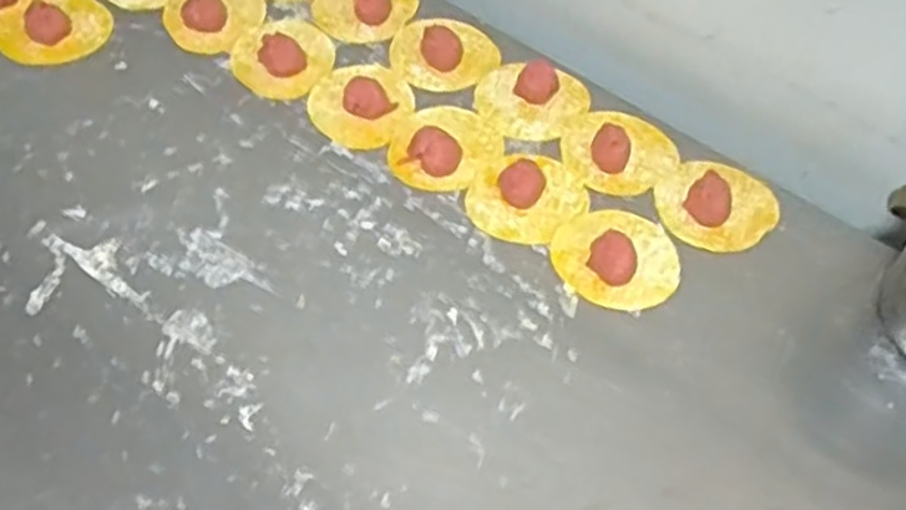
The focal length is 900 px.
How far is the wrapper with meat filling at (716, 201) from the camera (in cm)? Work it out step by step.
Opposite edges: (655, 206), (780, 207)
Actual size ≈ 9.2 cm
Size in pixels = √((780 - 655)² + (207 - 206)²) = 125 px
Depth = focal length × actual size / size in pixels = 900 × 9.2 / 125 = 66.2 cm
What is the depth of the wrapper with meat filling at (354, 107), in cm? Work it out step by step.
Opposite edges: (306, 105), (415, 105)
Actual size ≈ 8.5 cm
Size in pixels = 415 - 306 = 109 px
Depth = focal length × actual size / size in pixels = 900 × 8.5 / 109 = 70.2 cm
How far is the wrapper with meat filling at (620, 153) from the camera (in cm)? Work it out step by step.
Opposite edges: (560, 153), (679, 153)
Actual size ≈ 9.0 cm
Size in pixels = 679 - 560 = 119 px
Depth = focal length × actual size / size in pixels = 900 × 9.0 / 119 = 68.1 cm
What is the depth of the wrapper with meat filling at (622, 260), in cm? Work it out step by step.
Opposite edges: (549, 260), (679, 260)
Actual size ≈ 9.1 cm
Size in pixels = 679 - 549 = 130 px
Depth = focal length × actual size / size in pixels = 900 × 9.1 / 130 = 63.0 cm
